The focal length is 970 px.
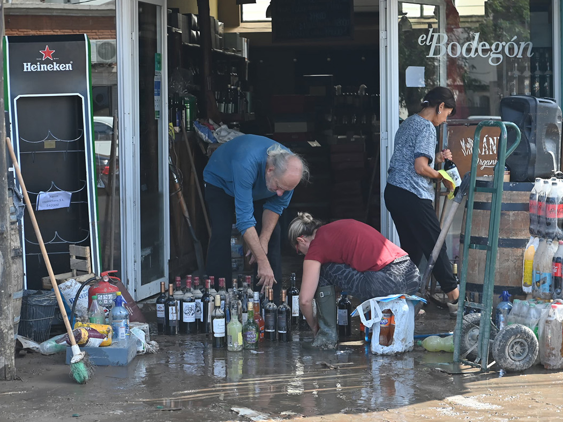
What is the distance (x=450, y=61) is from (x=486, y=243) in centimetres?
221

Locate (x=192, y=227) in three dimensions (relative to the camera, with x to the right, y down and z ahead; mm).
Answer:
(-863, 159, 9342)

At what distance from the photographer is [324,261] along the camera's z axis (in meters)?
6.67

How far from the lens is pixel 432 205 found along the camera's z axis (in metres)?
7.76

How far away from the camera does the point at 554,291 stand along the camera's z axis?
641 cm

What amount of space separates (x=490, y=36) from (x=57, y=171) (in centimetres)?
381

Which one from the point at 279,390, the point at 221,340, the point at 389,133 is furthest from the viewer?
the point at 389,133

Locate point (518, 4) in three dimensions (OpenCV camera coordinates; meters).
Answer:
(1.98, -1.73, 8.28)

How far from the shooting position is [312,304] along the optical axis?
22.0ft

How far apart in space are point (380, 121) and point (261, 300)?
2527mm

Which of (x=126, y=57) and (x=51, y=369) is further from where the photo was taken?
(x=126, y=57)

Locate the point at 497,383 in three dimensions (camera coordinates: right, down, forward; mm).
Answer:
(1275, 1024, 5956)

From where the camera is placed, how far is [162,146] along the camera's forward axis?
8370 millimetres

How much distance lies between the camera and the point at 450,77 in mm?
8400

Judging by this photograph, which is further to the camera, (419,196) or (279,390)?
(419,196)

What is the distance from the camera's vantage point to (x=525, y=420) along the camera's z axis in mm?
5195

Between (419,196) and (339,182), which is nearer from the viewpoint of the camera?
(419,196)

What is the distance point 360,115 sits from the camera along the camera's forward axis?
467 inches

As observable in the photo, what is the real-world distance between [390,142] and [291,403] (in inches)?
134

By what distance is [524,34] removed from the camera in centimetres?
834

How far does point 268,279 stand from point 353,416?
1887 millimetres

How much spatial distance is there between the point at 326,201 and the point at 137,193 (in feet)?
14.3

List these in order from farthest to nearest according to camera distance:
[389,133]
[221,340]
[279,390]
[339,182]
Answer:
[339,182] > [389,133] > [221,340] > [279,390]
